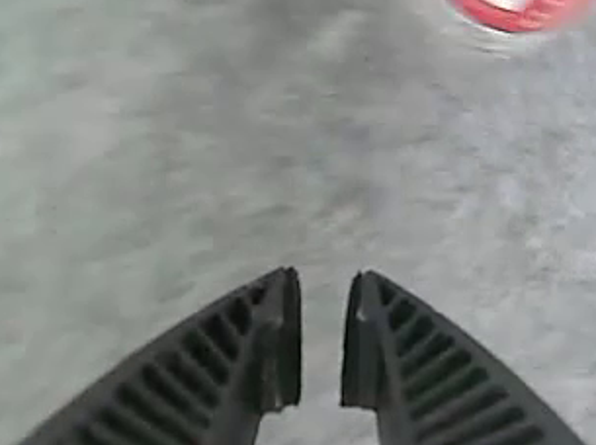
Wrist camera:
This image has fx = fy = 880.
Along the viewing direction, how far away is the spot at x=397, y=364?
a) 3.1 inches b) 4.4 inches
b
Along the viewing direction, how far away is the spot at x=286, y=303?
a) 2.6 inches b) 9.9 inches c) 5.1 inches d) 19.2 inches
c
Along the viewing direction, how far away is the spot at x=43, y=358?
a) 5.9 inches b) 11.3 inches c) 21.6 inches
b
